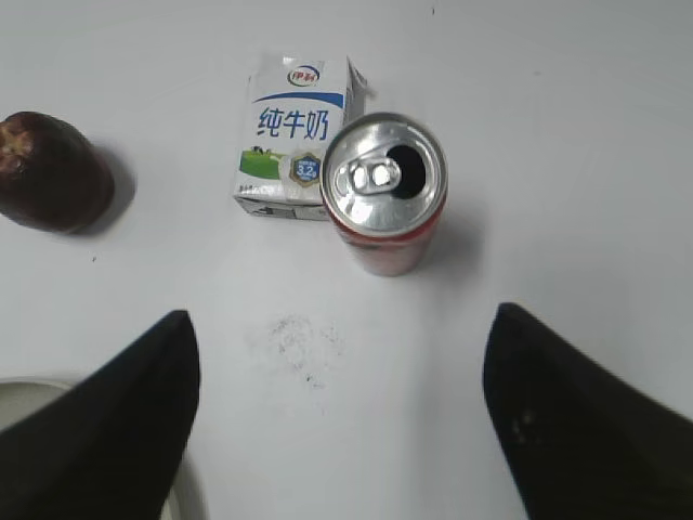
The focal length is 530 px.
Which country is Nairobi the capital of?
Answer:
Nairobi is the capital of Kenya.
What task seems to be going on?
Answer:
The open gripper seems to be getting ready to pick up something from the table.
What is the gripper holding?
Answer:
Nothing
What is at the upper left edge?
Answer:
It is a dark, round, purplish-brown object that looks like a fruit.
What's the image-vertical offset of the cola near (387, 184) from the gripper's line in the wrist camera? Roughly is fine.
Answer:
Up by 3 mm.
